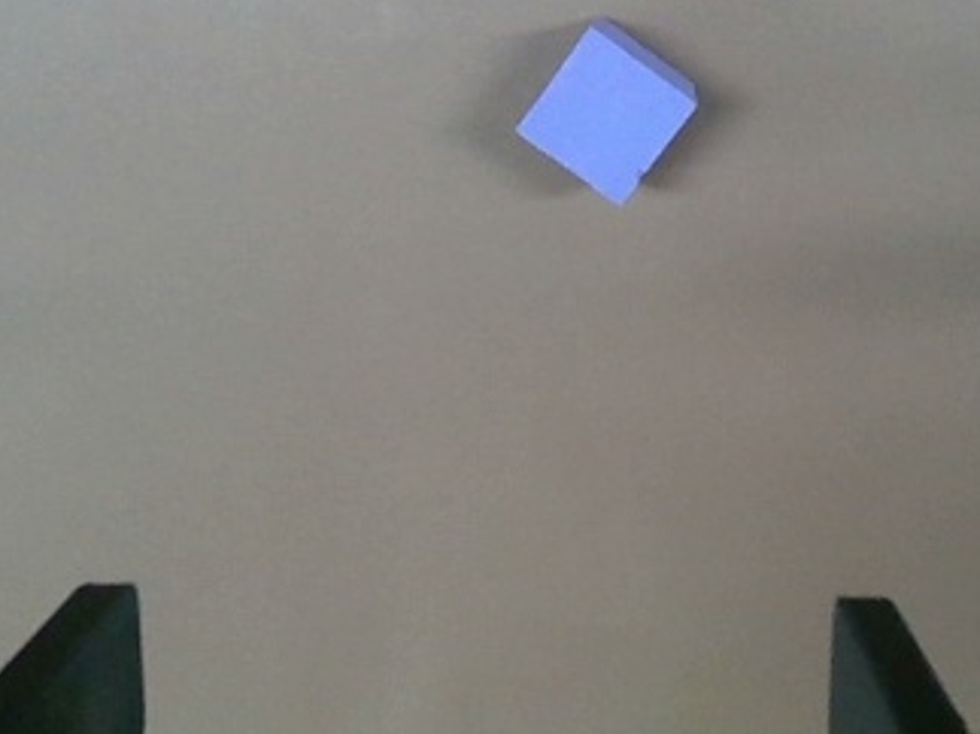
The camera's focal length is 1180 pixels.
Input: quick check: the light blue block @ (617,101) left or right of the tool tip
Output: right
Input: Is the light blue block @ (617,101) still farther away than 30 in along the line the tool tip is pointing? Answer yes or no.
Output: no
